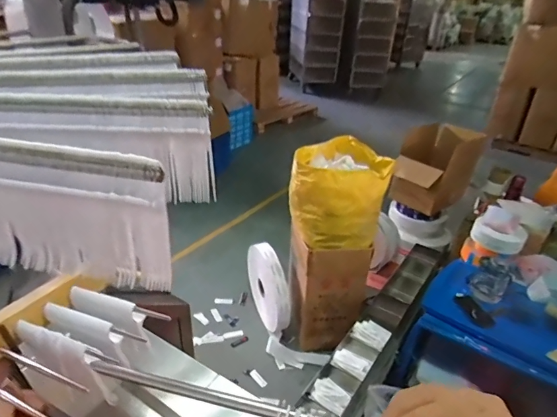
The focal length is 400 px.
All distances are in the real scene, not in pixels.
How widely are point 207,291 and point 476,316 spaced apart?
1.216 meters

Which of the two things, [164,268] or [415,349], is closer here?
[164,268]

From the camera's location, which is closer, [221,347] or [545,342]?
[545,342]

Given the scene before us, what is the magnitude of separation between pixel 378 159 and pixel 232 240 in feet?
2.637

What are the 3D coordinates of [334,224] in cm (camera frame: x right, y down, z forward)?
(20.5, 6.2, 145.5)

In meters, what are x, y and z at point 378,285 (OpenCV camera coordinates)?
(0.558, 0.430, 2.178)

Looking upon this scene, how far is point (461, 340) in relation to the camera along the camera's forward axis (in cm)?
131.8

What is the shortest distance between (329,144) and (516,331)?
40.23 inches

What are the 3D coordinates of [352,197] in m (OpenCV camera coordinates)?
(0.255, -0.034, 1.386)

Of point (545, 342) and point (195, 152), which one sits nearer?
point (195, 152)

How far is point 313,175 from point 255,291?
0.774 m

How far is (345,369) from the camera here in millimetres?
1232

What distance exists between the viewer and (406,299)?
1.640 m

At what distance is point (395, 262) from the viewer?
2212mm

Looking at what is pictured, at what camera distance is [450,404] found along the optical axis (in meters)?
0.224

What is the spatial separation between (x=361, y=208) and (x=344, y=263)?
0.742 ft

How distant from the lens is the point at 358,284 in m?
1.591

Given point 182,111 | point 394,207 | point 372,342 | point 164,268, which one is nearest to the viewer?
point 164,268

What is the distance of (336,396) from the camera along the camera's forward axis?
1.133 m

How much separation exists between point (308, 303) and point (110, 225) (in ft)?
4.738

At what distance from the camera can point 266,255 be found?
169.6cm

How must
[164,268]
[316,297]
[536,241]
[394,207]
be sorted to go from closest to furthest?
[164,268]
[316,297]
[536,241]
[394,207]

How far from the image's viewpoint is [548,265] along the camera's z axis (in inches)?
65.43
